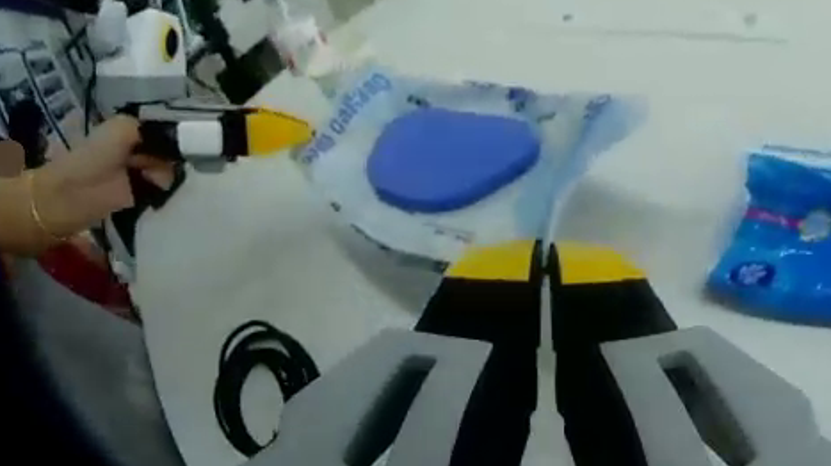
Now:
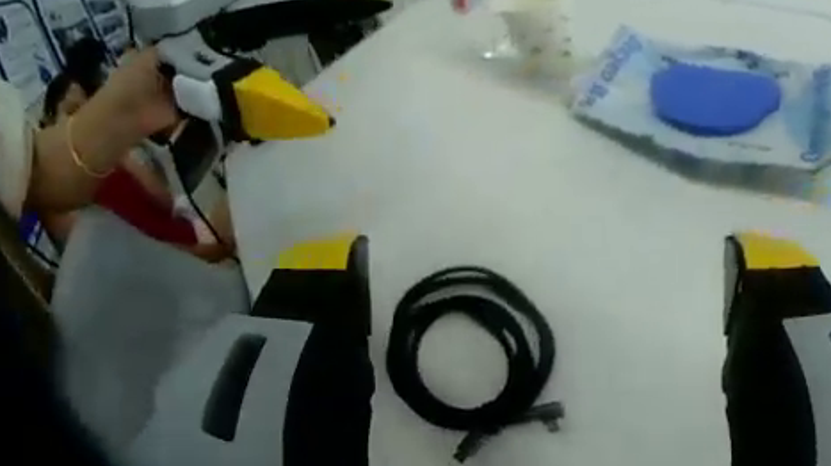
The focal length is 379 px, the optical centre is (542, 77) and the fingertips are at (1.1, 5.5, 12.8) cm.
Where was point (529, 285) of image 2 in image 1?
[304, 343]
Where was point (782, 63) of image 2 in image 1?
[556, 99]
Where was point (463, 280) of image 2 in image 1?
[260, 334]
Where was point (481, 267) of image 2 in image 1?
[271, 323]
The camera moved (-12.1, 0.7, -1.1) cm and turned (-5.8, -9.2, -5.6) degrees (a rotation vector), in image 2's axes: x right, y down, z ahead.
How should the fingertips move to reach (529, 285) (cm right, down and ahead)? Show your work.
Match in image 1: (304, 343)
Lens distortion: too large to triangulate
Depth by eye ≈ 20.5 cm
Right of the camera ≈ -0.8 cm
Down from the camera ≈ 12.7 cm
Offset = (right, down, depth) - fingertips = (-0.8, 12.7, 20.5) - (1.1, 5.5, 12.8) = (-1.9, 7.2, 7.7) cm
If I closed now, would that point be between the fingertips? no
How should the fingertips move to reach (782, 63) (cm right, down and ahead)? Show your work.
Match in image 1: (556, 99)
Lens distortion: too large to triangulate
Depth by eye ≈ 26.2 cm
Right of the camera ≈ 19.4 cm
Down from the camera ≈ -1.2 cm
Offset = (right, down, depth) - fingertips = (19.4, -1.2, 26.2) - (1.1, 5.5, 12.8) = (18.3, -6.7, 13.4) cm
If I closed now, would that point be between the fingertips? no
